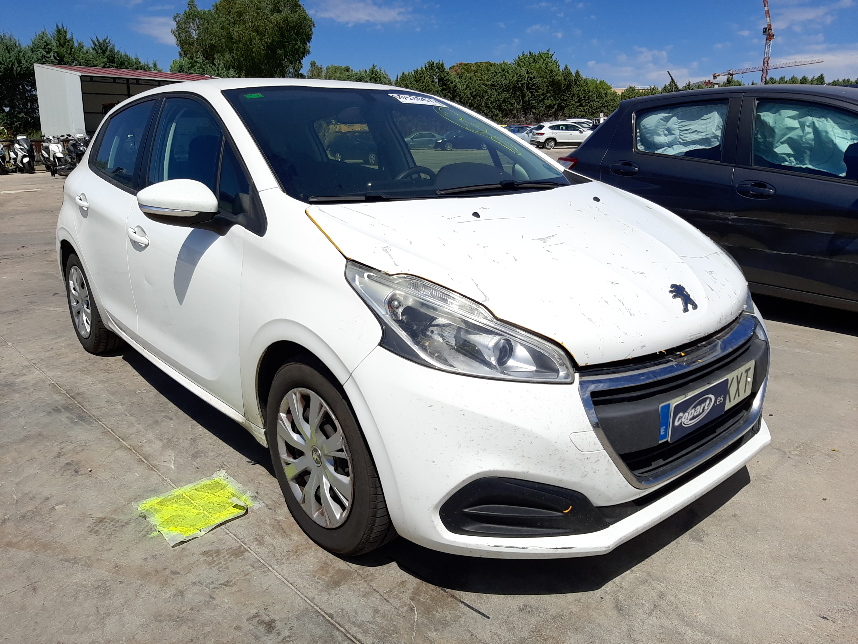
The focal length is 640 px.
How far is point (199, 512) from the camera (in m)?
2.188
